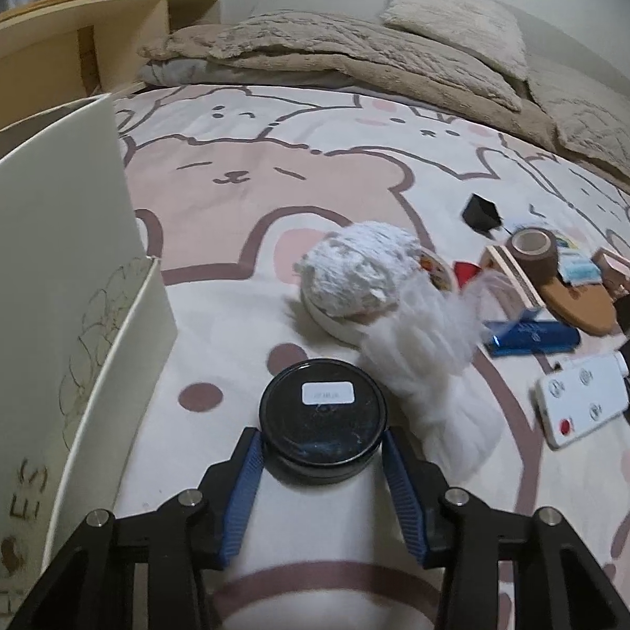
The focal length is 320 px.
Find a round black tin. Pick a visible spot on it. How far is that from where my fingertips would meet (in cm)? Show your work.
Where the fingertips would meet: pixel (319, 437), depth: about 13.1 cm
Round black tin: pixel (322, 420), depth: about 11.2 cm
Ahead = object depth - fingertip depth = 11.2 - 13.1 = -1.9 cm
Right of the fingertips: about 0.1 cm
Down from the fingertips: about -1.1 cm
Total distance = sqrt(ahead^2 + right^2 + down^2) = sqrt((-1.9)^2 + 0.1^2 + (-1.1)^2) = 2.2 cm
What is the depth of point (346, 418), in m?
0.112
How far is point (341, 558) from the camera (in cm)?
10.2
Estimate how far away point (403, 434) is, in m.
0.106
